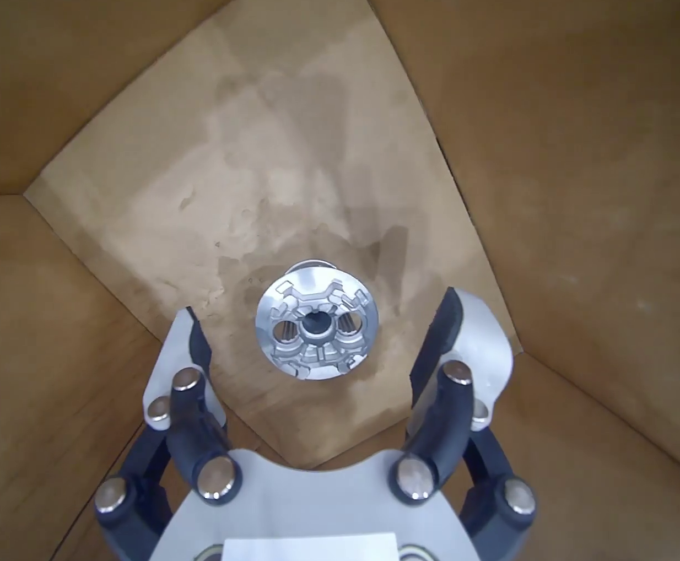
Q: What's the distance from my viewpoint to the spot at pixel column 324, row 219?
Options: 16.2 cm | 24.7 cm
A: 16.2 cm
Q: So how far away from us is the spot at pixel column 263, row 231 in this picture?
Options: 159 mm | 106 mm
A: 159 mm
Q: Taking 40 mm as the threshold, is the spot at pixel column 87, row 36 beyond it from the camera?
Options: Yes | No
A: Yes
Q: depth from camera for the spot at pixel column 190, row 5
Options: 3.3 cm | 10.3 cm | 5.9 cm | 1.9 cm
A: 10.3 cm
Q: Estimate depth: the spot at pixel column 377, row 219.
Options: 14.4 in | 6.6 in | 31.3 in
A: 6.6 in
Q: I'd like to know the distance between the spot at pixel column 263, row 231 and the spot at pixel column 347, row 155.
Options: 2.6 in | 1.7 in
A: 2.6 in
